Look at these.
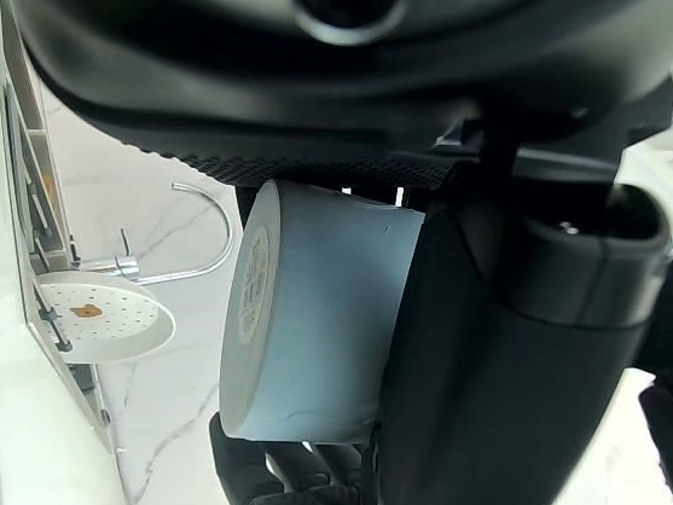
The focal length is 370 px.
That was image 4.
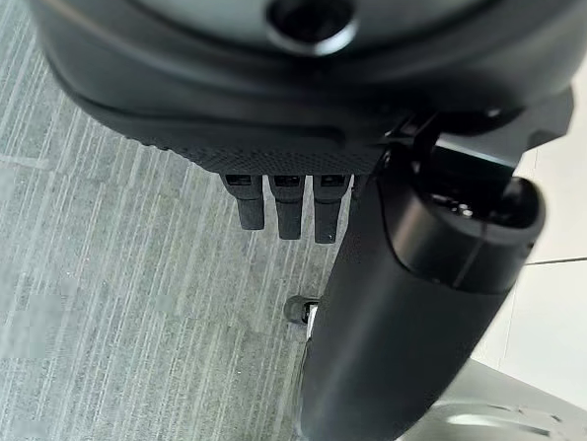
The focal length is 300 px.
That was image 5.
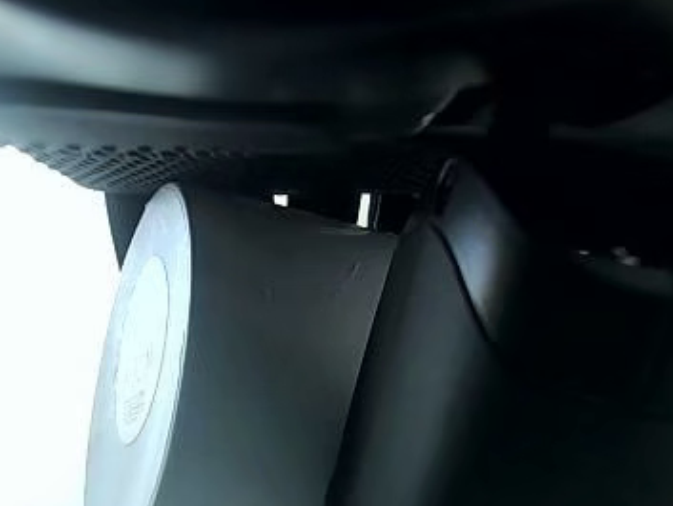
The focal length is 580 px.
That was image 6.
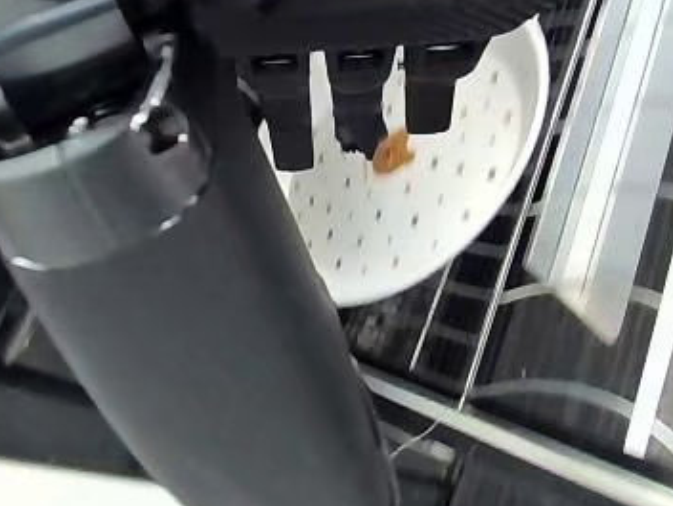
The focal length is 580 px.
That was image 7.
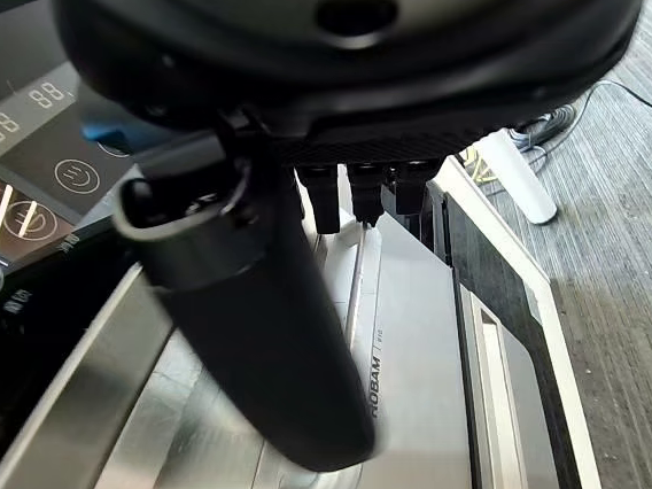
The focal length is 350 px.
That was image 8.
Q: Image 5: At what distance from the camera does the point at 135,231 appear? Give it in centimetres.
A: Depth: 60.1 cm.
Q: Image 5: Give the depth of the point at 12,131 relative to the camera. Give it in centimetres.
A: 62.0 cm or so.
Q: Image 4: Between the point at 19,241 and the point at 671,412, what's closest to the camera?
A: That's the point at 671,412.
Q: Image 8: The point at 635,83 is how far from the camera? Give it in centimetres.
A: 85.3 cm from the camera.
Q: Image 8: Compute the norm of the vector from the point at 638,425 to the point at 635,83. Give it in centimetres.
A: Around 78.9 cm.
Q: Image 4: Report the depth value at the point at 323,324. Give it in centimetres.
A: Somewhere near 8.3 cm.
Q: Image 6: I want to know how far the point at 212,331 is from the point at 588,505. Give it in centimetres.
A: I'd say 5.5 cm.
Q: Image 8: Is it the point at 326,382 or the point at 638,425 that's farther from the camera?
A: The more distant is the point at 638,425.
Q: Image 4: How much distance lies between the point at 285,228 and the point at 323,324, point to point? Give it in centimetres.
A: That's roughly 2.3 cm.
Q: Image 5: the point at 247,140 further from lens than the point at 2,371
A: nope
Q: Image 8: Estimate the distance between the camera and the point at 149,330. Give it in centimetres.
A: Estimated at 12.2 cm.
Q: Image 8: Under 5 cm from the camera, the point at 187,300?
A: nope
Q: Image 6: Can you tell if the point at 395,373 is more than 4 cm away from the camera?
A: yep
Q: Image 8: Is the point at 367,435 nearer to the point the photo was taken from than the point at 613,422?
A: yep
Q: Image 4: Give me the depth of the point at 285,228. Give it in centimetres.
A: It's 8.3 cm away.
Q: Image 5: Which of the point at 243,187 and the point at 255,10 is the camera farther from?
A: The point at 243,187, it's more distant.
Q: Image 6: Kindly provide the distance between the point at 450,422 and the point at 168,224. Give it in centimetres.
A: My estimate is 5.5 cm.
